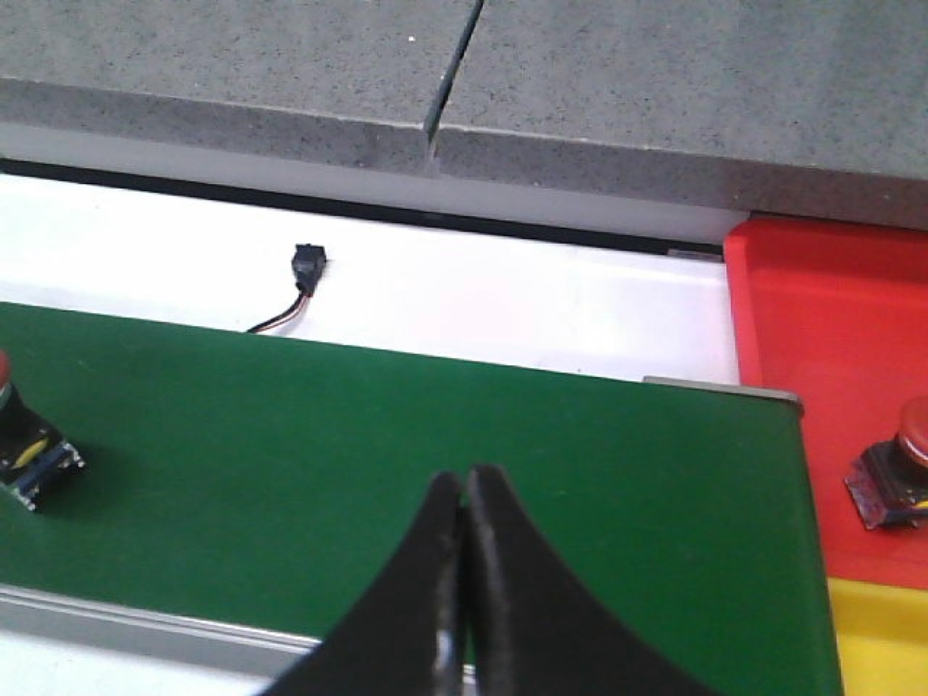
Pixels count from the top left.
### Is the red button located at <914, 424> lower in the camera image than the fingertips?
no

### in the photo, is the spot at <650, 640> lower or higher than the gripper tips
lower

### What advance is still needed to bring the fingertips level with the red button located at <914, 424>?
roughly 8.1 in

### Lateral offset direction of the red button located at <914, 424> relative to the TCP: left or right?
right

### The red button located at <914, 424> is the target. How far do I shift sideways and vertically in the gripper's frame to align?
right by 8.3 in, down by 3.5 in

